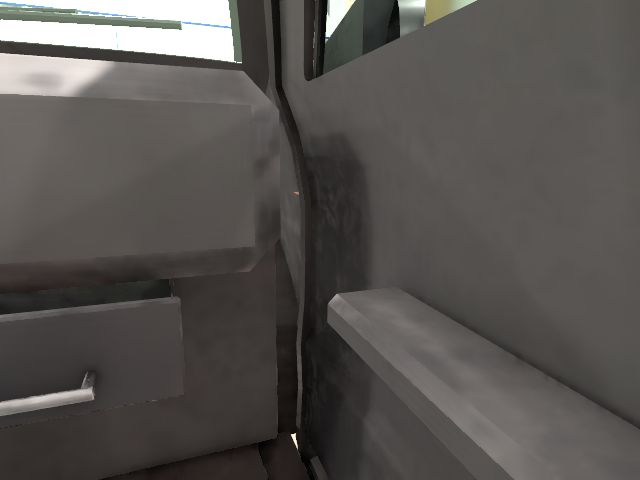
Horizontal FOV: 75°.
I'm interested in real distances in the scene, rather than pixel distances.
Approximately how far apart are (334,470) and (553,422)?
0.51 m

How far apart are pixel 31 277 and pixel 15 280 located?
0.01 m

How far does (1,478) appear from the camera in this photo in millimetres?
631

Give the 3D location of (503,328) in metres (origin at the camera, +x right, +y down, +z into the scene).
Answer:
(0.143, 0.069, 0.322)

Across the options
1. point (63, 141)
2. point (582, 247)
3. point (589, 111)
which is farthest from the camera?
point (63, 141)

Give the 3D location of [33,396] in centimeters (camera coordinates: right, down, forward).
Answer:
(-25.1, 13.7, 36.3)

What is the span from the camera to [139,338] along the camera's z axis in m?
0.42

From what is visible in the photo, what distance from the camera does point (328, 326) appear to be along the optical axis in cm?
67.9

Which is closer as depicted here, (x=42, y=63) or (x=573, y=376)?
(x=573, y=376)

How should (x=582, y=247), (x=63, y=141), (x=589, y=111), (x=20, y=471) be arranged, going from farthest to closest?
1. (x=20, y=471)
2. (x=63, y=141)
3. (x=582, y=247)
4. (x=589, y=111)

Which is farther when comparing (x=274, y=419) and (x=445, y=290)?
(x=274, y=419)

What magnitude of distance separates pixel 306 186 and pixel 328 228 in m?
0.10

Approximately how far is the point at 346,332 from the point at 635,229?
0.775ft

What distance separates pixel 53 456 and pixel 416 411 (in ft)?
2.14

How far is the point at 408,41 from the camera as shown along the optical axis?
33.1cm

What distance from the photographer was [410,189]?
0.41 meters

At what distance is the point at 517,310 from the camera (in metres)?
0.31

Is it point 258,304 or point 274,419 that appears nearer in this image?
point 258,304

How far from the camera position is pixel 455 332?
336mm

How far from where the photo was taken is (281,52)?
59.1cm

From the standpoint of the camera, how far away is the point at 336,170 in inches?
22.81

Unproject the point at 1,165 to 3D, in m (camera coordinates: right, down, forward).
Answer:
(-0.282, -0.066, 0.365)

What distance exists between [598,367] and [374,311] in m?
0.17
